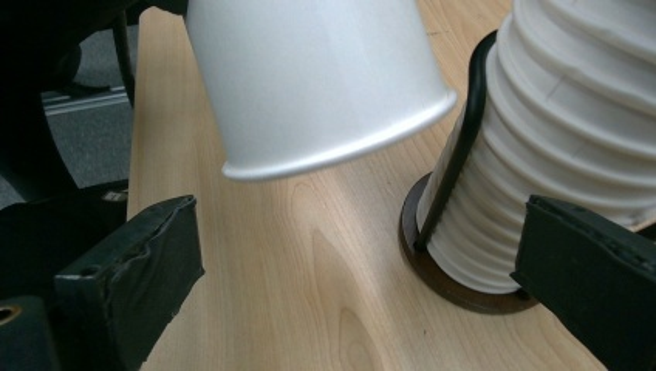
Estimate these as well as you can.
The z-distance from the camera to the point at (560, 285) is 0.08 m.
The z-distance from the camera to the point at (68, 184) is 0.43 m.
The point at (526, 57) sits 0.11 m from the camera.
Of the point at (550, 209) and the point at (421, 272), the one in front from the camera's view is the point at (550, 209).
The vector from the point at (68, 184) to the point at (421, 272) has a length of 0.46 m.
